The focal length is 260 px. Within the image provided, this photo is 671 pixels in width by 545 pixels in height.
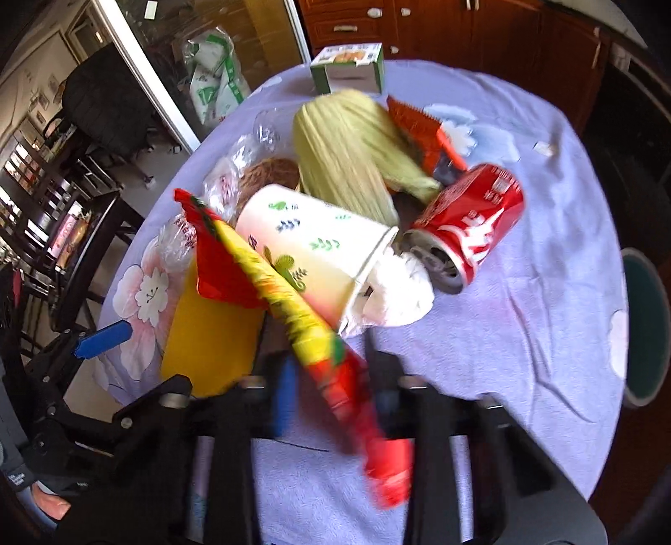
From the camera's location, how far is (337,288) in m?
0.12

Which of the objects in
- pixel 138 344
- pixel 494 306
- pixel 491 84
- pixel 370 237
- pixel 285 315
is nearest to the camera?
pixel 285 315

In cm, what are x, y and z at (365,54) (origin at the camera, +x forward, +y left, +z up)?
(27.5, -4.9, 31.5)

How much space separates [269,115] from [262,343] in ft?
0.72

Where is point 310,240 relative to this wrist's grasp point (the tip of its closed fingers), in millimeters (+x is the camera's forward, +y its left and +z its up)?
(2, 12, 52)

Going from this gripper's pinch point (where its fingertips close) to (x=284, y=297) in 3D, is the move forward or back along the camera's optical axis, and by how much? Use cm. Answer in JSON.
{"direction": "back", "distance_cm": 3.2}

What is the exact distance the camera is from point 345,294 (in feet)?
0.40

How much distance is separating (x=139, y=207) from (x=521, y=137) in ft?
5.59

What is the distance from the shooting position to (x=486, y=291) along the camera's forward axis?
171 millimetres

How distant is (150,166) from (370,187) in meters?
1.90

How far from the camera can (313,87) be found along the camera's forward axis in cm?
36.2

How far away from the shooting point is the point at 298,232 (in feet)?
0.44

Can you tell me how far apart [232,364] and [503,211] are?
0.684ft

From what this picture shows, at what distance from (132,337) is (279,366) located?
0.776 feet

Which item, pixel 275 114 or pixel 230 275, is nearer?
pixel 230 275

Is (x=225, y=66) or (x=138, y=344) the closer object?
(x=138, y=344)

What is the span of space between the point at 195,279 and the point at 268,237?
0.316 ft

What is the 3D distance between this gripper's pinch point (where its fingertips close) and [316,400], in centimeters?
6.4

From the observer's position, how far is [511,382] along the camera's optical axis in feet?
0.45

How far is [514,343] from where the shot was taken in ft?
0.49

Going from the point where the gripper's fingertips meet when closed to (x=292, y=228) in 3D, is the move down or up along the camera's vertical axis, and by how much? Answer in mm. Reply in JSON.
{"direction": "up", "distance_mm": 59}

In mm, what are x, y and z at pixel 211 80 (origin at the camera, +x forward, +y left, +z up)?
(872, 571, 899)

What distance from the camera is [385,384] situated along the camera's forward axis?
0.261 ft

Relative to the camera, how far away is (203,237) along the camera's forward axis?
137 millimetres

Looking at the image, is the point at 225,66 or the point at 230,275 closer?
the point at 230,275

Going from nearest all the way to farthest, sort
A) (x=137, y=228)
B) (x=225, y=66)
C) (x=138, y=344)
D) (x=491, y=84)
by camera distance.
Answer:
(x=138, y=344)
(x=491, y=84)
(x=137, y=228)
(x=225, y=66)

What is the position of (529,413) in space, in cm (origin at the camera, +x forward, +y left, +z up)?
(12.4, -14.2, -10.3)
